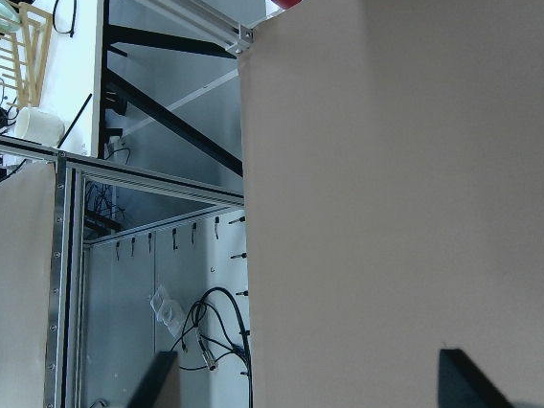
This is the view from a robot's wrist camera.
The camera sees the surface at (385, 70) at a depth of 20.6 inches.
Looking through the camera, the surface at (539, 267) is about 15.4 inches away.
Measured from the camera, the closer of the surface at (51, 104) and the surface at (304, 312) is the surface at (304, 312).
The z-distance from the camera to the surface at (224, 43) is 25.3 inches.
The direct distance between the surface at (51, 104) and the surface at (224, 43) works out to 35.1 inches.
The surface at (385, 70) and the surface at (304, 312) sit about 12.1 inches from each other.
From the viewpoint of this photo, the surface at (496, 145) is 16.9 inches away.
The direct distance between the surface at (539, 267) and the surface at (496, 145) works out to 4.8 inches.
